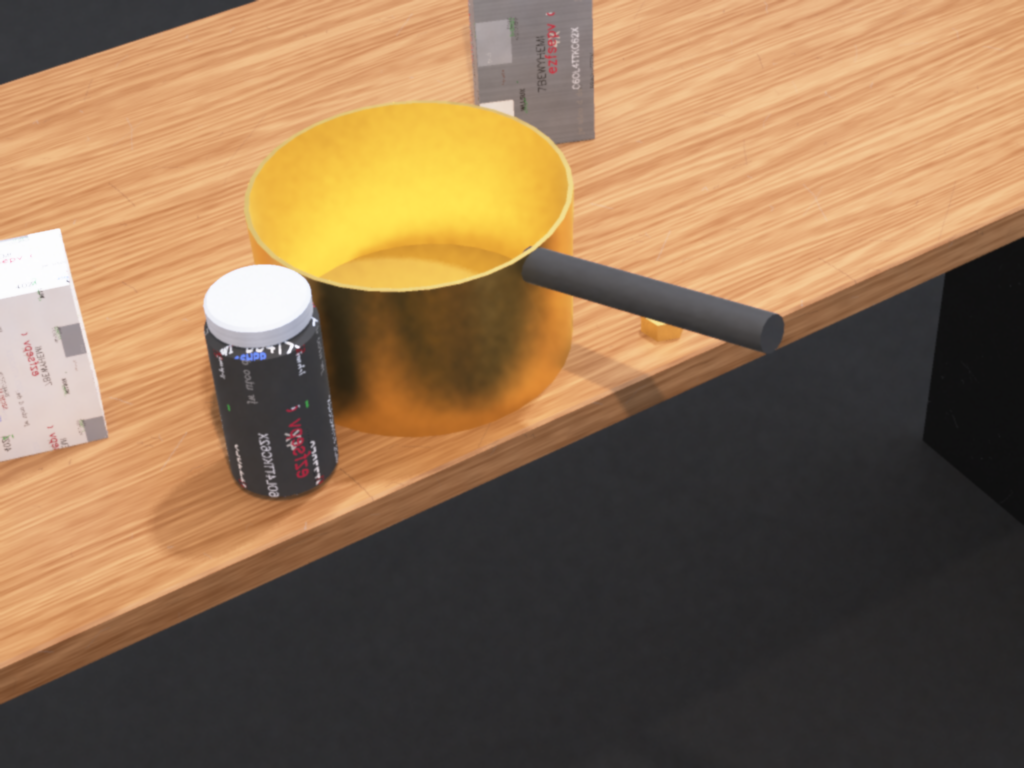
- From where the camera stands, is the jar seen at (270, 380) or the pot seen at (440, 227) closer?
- It's the jar.
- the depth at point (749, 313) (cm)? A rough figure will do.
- Point (749, 313) sits about 99 centimeters away.
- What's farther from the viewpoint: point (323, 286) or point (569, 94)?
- My answer is point (569, 94).
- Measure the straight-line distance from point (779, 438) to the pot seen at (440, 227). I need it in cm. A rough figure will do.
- Straight line: 132 centimeters.
